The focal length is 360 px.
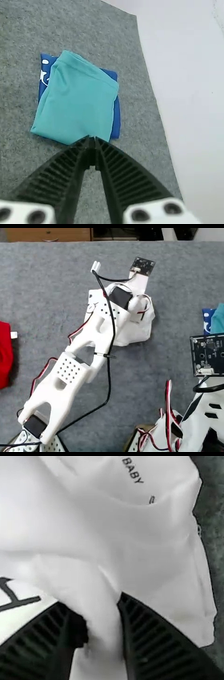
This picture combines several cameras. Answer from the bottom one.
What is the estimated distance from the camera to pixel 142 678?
91mm

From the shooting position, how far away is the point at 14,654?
9.9 cm

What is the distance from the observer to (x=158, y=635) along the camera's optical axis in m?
0.107

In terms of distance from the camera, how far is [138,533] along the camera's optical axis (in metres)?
0.162

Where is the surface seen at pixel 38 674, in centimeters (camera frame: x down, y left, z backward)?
(2.6, 1.8, -9.3)

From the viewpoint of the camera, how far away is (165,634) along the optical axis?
10.7 cm

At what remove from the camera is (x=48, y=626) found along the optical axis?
113 millimetres

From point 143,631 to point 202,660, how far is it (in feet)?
0.066

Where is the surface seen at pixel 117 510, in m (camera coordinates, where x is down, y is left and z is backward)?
(-0.026, -0.002, -0.159)

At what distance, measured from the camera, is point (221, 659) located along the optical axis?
0.657ft

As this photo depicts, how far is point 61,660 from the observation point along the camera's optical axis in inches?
4.06

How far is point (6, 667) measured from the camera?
0.094 metres

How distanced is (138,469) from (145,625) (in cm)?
8.0

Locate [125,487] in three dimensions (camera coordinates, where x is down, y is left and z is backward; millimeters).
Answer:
(-36, -6, -163)
